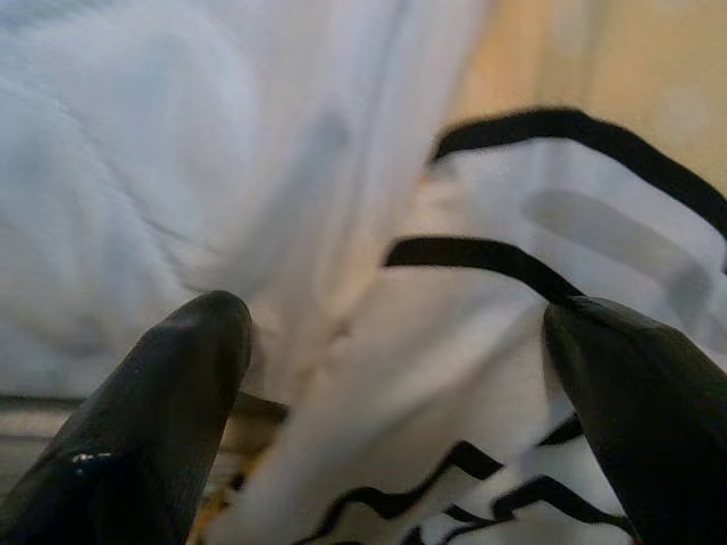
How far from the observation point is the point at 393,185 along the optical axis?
0.092 m

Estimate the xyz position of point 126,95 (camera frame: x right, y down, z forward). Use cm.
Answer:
(-4.8, -3.6, 9.2)

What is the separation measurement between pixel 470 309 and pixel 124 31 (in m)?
0.089

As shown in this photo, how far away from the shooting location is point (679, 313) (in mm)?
101

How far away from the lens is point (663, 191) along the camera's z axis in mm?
96

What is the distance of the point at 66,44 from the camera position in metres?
0.088

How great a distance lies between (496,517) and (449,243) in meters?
0.079

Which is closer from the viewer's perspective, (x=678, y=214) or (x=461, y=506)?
(x=678, y=214)

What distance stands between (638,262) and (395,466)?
0.233 ft

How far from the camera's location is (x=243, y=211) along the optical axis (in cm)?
9.8

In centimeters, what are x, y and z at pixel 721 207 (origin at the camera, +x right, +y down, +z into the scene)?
(7.5, -1.4, 9.5)

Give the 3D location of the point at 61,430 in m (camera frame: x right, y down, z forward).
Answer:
(-0.039, 0.021, 0.060)

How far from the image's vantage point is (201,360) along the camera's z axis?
77mm

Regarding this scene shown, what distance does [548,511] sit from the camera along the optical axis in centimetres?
12.3

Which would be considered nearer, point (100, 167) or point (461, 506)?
point (100, 167)

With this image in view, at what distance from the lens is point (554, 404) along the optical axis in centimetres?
10.6

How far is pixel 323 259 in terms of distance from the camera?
0.324 ft

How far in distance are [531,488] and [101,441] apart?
10.4 centimetres

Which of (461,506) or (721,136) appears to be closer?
(721,136)

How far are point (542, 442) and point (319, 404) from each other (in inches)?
2.23

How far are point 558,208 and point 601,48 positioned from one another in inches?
1.26
